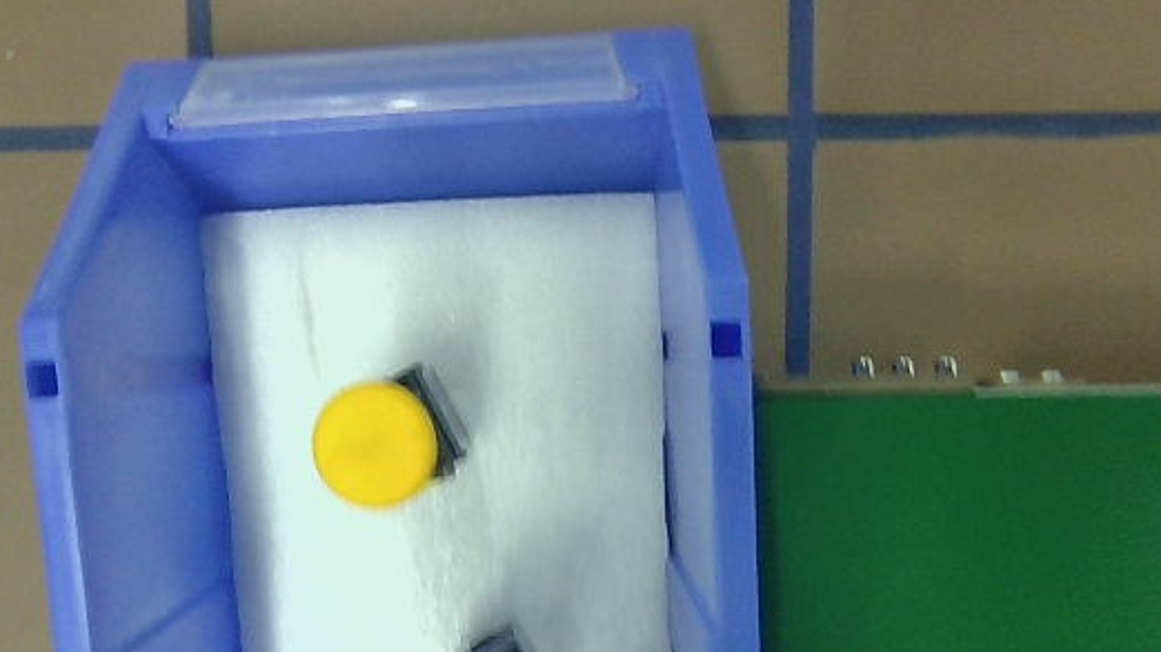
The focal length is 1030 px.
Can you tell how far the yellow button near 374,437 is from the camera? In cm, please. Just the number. 32.8
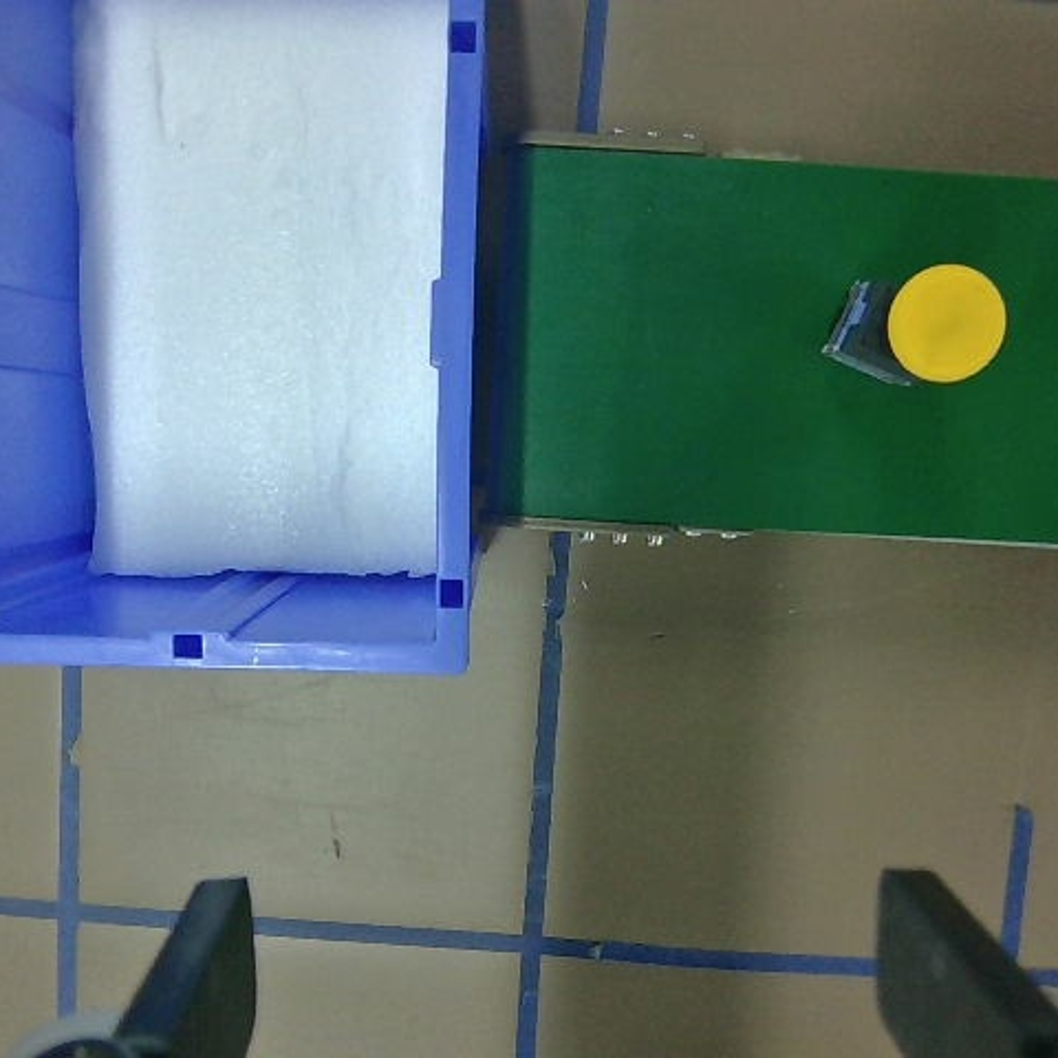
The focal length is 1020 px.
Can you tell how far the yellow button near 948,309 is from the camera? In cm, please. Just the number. 38.8
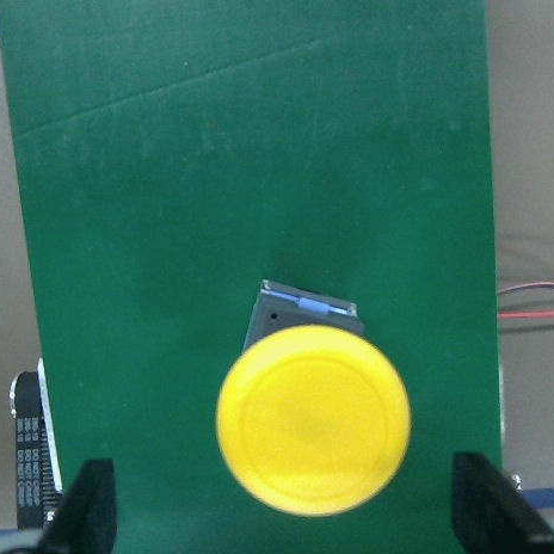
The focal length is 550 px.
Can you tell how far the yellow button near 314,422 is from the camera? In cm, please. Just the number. 13.2
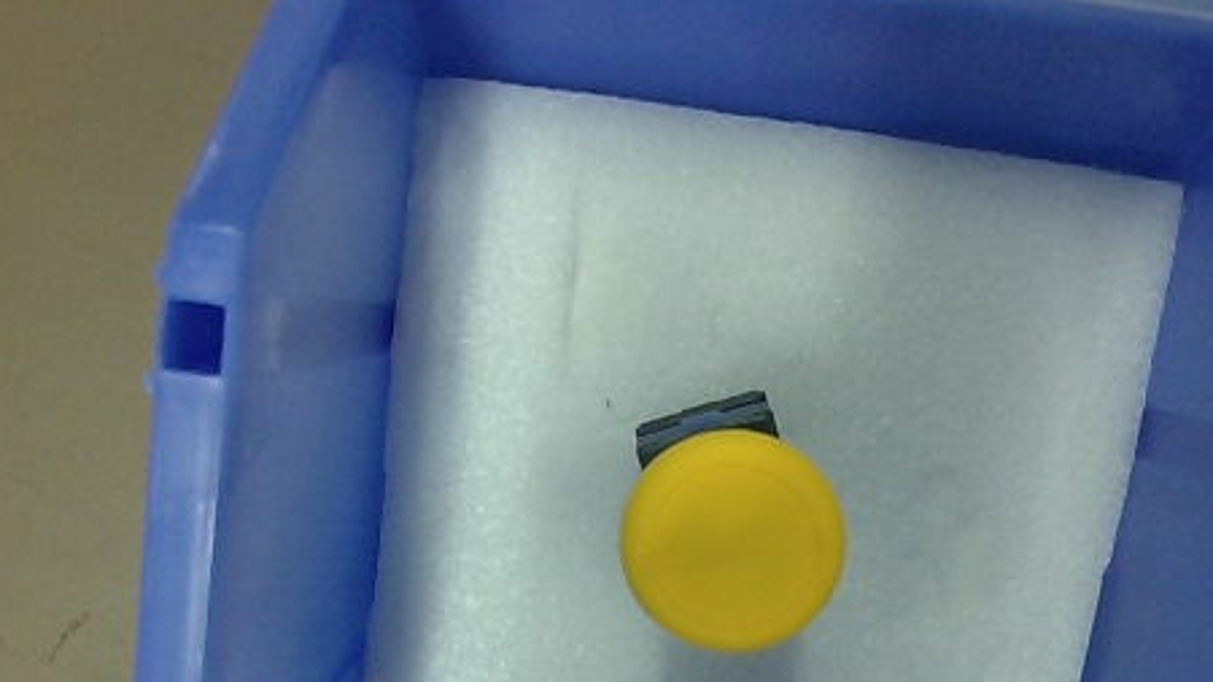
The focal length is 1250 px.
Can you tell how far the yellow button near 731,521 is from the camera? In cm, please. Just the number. 21.0
